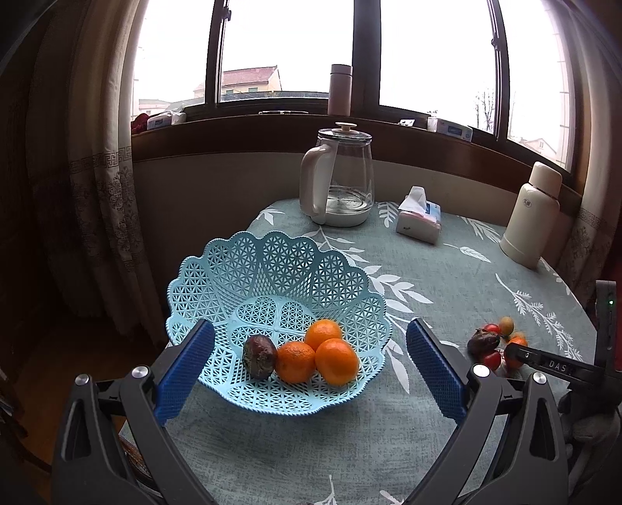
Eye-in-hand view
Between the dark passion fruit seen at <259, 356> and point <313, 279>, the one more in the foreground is the dark passion fruit seen at <259, 356>.
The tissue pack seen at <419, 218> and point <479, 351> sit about thirty centimetres from each other.
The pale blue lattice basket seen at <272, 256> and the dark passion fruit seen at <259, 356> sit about fourteen centimetres from each other.
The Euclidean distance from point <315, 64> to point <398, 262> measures seventy-two centimetres.
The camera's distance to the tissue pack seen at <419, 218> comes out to forty-four centimetres.
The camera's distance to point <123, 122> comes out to fifty-four centimetres.
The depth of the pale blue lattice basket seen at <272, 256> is thirty centimetres.
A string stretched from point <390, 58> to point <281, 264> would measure eighty centimetres.
